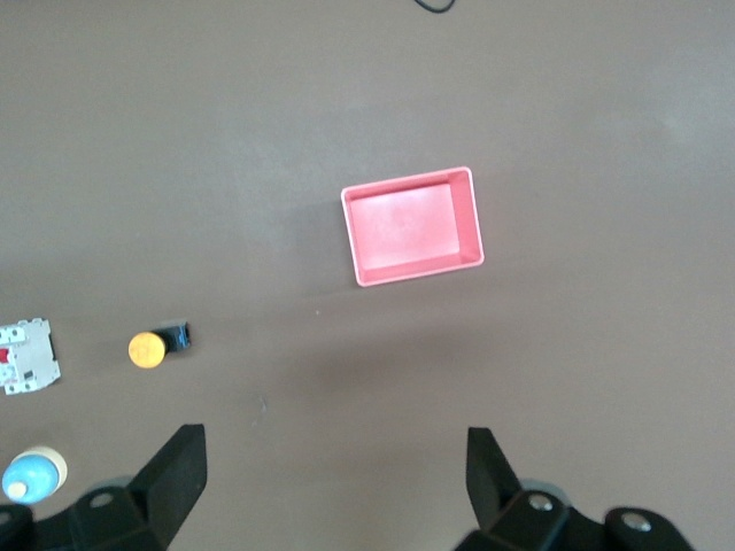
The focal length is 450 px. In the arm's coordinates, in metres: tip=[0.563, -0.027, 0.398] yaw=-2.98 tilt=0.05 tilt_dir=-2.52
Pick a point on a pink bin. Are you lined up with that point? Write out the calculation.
Pink bin: at (411, 224)
Where the gripper would land: (345, 294)
Offset right in the image: about 0.084 m
Offset up in the image: about 0.088 m
Image right, in the arm's axes = (cos(yaw), sin(yaw)) = (cos(-2.98), sin(-2.98)) = (-0.987, -0.161)
Image up, in the arm's axes = (-sin(yaw), cos(yaw)) = (0.161, -0.987)
Move = offset right * image right + offset up * image up = 0.084 * (-0.987, -0.161) + 0.088 * (0.161, -0.987) = (-0.069, -0.100) m
New position = tip + move = (0.563, -0.027) + (-0.069, -0.100) = (0.494, -0.127) m
Length of the move = sqrt((-0.069)^2 + (-0.100)^2) = 0.121 m
Lined up (within 0.02 m)? 0.121 >= 0.02, so no
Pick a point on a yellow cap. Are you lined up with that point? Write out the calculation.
Yellow cap: at (146, 349)
Where the gripper would land: (345, 294)
Offset right in the image: about -0.215 m
Offset up in the image: about -0.046 m
Image right, in the arm's axes = (cos(yaw), sin(yaw)) = (cos(-2.98), sin(-2.98)) = (-0.987, -0.161)
Image up, in the arm's axes = (-sin(yaw), cos(yaw)) = (0.161, -0.987)
Move = offset right * image right + offset up * image up = -0.215 * (-0.987, -0.161) + (-0.046) * (0.161, -0.987) = (0.205, 0.080) m
New position = tip + move = (0.563, -0.027) + (0.205, 0.080) = (0.768, 0.053) m
Length of the move = sqrt(0.205^2 + 0.080^2) = 0.220 m
Lined up (within 0.02 m)? 0.220 >= 0.02, so no
